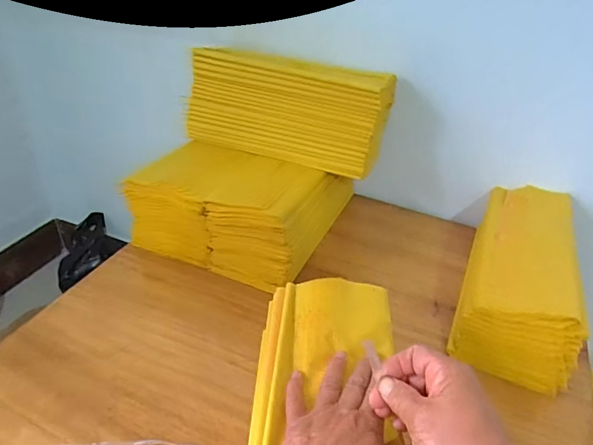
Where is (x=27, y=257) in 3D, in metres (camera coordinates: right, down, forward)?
(-0.752, 0.099, 1.240)

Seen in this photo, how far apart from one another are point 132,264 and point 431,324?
17.52 inches

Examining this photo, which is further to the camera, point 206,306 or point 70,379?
point 206,306

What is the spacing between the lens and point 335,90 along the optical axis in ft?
2.202

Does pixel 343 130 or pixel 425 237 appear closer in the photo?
pixel 343 130

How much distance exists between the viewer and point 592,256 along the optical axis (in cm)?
114.9

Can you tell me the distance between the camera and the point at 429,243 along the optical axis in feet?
2.467

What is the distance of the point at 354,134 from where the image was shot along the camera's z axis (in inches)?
26.43

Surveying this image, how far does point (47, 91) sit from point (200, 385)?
3.233ft

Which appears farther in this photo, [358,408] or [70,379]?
[70,379]

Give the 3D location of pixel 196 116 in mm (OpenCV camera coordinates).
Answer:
(-170, -181, 758)

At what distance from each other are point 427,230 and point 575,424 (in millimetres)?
365

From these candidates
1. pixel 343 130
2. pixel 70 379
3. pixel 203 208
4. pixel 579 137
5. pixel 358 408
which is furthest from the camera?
pixel 579 137

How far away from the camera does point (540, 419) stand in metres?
0.496

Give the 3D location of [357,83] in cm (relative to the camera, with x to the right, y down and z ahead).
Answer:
(8.9, -20.4, 64.8)

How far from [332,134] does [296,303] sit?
323 mm

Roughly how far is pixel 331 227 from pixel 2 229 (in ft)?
3.035

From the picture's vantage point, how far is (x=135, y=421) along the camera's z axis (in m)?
0.471

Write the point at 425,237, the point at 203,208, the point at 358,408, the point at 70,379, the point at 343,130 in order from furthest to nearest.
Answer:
the point at 425,237, the point at 343,130, the point at 203,208, the point at 70,379, the point at 358,408

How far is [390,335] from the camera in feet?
1.448

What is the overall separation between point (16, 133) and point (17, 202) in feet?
0.601

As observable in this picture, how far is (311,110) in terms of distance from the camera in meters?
0.701

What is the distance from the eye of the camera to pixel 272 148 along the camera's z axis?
743 mm
